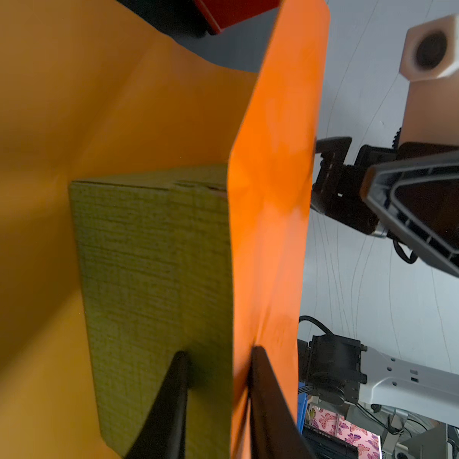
Input: Work out how far the olive gift box at (152, 254) is from the camera's viewpoint. Answer in a sentence.
Output: It's 83 millimeters away.
Input: What is the lateral distance, with direction, from the gripper tips to the olive gift box at (152, 254)? Answer in a sentence.
Output: That's 19 millimeters to the left.
Input: vertical gripper-frame offset to the olive gift box at (152, 254)? Answer in a sentence.
Output: Move 41 millimeters up.
